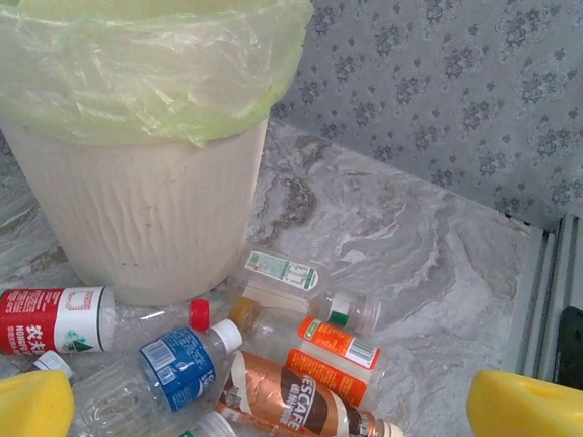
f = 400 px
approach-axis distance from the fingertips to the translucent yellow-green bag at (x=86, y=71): 171 mm
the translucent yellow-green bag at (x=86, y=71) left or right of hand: left
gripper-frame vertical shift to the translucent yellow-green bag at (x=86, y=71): up: 64 mm
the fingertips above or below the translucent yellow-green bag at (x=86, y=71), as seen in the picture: below
